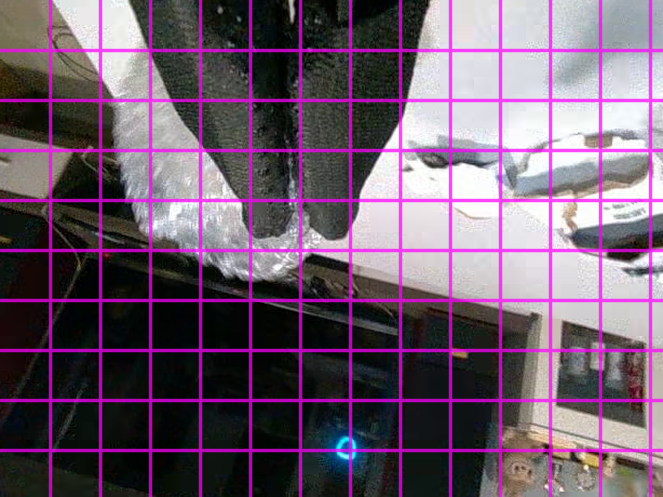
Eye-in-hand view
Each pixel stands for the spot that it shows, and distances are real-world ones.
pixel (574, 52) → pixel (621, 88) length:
4.5 centimeters
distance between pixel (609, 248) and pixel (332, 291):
95.7 centimeters
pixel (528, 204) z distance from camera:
38.5 centimeters
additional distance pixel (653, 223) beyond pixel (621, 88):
13.7 centimeters
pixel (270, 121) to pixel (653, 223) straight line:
47.7 centimeters
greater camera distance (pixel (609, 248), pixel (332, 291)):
pixel (332, 291)
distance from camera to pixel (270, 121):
6.5 centimeters
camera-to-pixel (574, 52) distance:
26.6 centimeters
